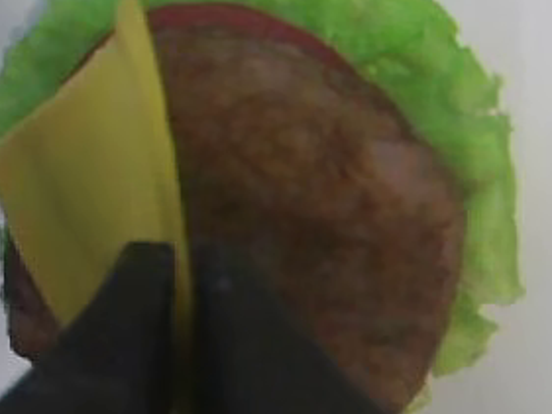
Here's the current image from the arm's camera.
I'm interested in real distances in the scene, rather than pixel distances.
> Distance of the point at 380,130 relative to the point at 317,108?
0.5 in
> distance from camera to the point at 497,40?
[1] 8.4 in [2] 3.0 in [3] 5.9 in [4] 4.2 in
[1]
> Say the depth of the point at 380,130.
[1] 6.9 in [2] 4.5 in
[1]
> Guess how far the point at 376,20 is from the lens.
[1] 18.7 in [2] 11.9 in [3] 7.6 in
[3]
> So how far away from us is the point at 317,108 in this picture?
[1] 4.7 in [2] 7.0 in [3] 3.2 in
[2]
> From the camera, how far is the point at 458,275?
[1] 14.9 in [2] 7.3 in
[2]
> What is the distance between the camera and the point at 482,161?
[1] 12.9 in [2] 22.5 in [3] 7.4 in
[3]
